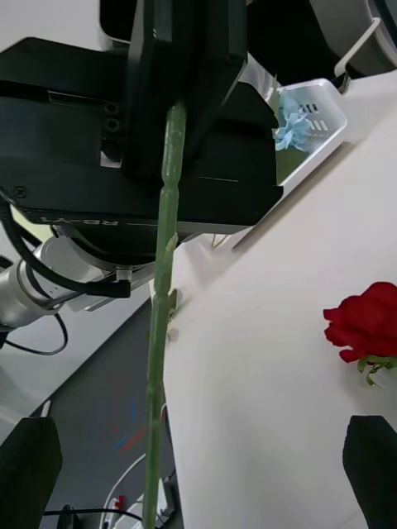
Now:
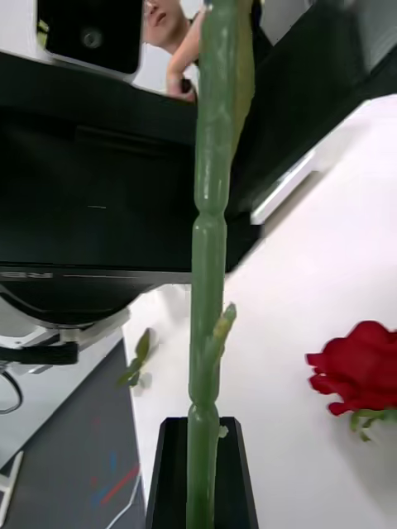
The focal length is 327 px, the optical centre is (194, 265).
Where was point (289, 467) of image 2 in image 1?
[301, 406]
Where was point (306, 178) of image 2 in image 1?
[337, 149]
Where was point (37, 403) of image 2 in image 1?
[64, 359]
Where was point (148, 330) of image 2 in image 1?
[175, 290]
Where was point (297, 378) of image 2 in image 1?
[313, 334]
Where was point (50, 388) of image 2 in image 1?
[76, 346]
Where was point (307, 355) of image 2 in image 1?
[324, 311]
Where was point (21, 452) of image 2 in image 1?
[49, 401]
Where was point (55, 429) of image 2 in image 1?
[79, 383]
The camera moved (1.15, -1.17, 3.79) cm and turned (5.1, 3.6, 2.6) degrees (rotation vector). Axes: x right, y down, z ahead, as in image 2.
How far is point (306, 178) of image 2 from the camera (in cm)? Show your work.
Same point in image 1: (337, 149)
Lens distortion: small
With the camera's turn undone = (337, 149) rotated by (-5.1, -3.6, -2.6) degrees = (305, 178)
Shift in x = 305 - 306 = -1 px, too small to triangulate
Depth by eye ≈ 62.3 cm
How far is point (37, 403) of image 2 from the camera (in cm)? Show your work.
Same point in image 1: (64, 359)
Lens distortion: small
With the camera's turn undone = (64, 359) rotated by (-5.1, -3.6, -2.6) degrees = (40, 401)
Shift in x = 40 - 37 = 3 px, too small to triangulate
Depth by eye ≈ 265.9 cm
